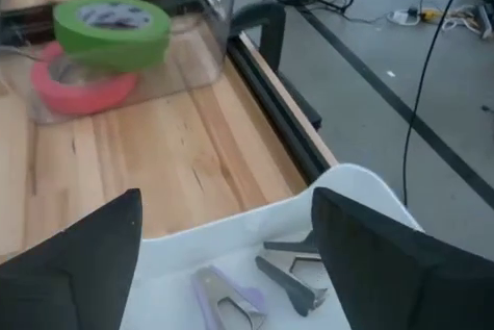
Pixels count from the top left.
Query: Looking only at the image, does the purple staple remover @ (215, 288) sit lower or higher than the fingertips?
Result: lower
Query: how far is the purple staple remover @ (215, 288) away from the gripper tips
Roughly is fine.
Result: 16 centimetres
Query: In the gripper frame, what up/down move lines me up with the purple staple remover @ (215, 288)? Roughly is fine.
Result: 13 centimetres down
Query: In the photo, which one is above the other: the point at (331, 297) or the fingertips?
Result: the fingertips
